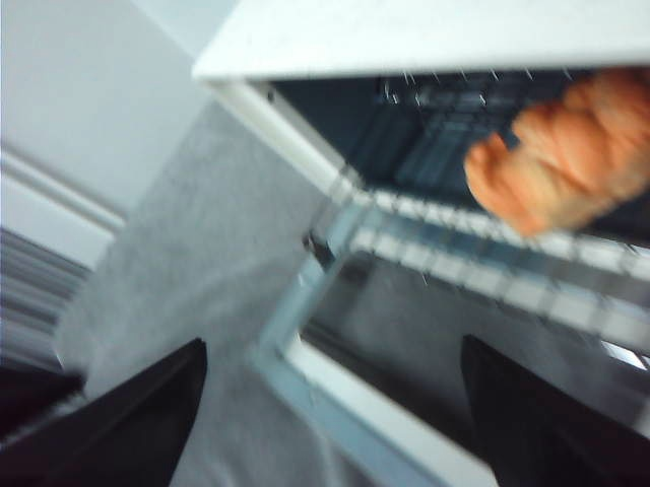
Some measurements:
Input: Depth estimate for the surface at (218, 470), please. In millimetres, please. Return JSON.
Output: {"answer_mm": 390}
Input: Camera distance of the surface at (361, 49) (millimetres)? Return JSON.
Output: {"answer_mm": 184}
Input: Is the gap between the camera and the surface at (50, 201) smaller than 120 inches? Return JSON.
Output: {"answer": true}
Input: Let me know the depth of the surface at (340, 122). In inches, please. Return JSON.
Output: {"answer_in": 13.6}
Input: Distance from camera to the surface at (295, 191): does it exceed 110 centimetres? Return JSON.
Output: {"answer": false}
